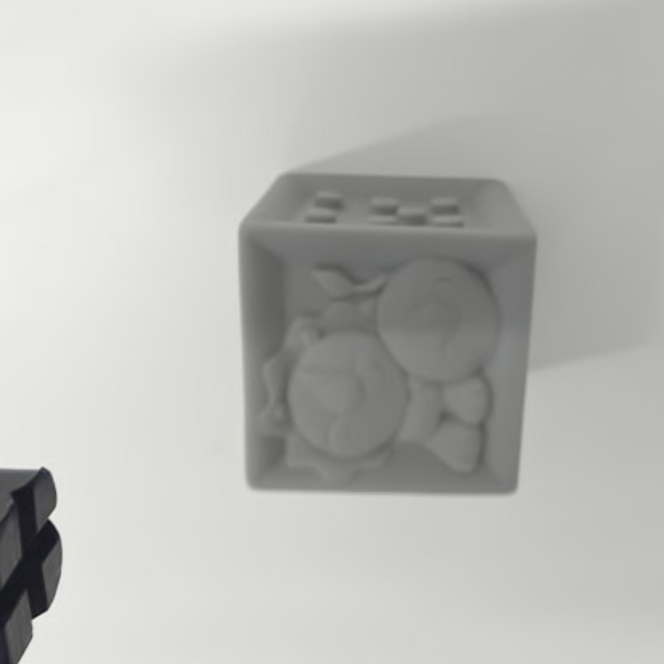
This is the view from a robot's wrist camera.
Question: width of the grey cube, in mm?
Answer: 53 mm.

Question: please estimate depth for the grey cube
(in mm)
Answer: 150 mm.

